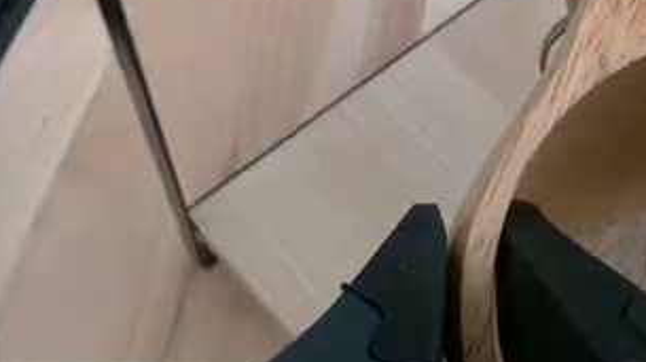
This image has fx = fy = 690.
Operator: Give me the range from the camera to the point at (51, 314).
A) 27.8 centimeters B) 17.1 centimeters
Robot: A) 27.8 centimeters
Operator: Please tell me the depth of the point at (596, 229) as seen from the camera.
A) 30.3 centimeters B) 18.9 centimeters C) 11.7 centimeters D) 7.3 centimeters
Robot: C) 11.7 centimeters
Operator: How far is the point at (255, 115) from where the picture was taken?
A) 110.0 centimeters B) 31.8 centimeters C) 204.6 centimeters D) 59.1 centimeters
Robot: B) 31.8 centimeters
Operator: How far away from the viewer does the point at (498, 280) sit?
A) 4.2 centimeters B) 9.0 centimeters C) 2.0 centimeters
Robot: B) 9.0 centimeters
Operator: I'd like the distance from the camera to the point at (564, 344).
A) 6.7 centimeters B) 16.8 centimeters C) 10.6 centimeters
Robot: A) 6.7 centimeters
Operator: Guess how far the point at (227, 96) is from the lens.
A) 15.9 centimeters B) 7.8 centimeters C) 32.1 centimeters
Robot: C) 32.1 centimeters
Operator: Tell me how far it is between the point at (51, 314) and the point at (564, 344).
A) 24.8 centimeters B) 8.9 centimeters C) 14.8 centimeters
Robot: A) 24.8 centimeters
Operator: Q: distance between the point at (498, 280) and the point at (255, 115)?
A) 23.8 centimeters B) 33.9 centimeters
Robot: A) 23.8 centimeters
